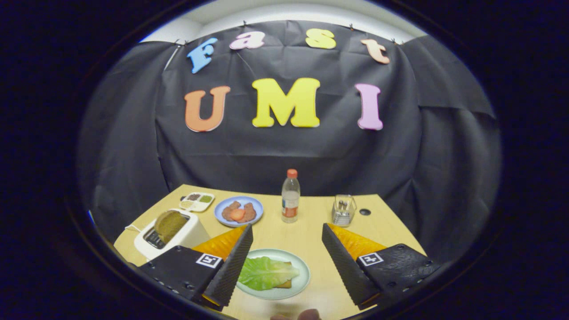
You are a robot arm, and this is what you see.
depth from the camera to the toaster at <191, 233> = 9.1 inches.
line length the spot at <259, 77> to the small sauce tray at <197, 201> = 32.4 inches.
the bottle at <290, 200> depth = 18.6 inches.
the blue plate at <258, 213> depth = 21.4 inches.
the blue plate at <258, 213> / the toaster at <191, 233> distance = 13.0 inches.
